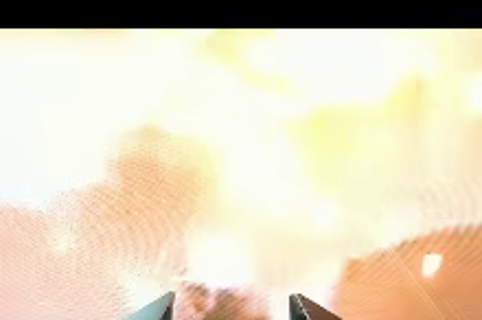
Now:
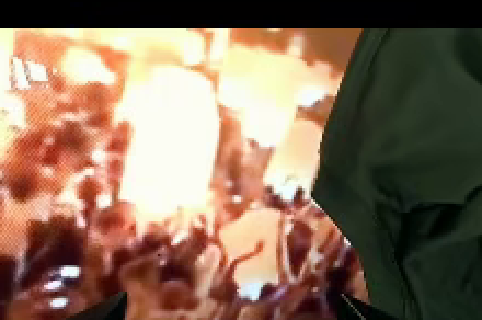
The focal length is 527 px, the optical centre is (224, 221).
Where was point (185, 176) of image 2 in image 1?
[320, 245]
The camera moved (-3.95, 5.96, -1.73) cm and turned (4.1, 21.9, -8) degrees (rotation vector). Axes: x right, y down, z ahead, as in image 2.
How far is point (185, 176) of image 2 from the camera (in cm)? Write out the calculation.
Same point in image 1: (320, 245)
Lens distortion: small
Without the rotation = (320, 245) rotated by (-4.1, -21.9, 8) degrees = (109, 283)
Shift in y = 283 − 176 = 107 px
Pixels from centre = 283 − 221 = 62 px
Depth = (focal length × move down − pixels from centre × move ahead) ÷ shift = (527 × 5.96 − 62 × (-1.73)) ÷ 107 = (3140.92 − (-107.26)) ÷ 107 = 3248.18 ÷ 107 = 30.4 cm
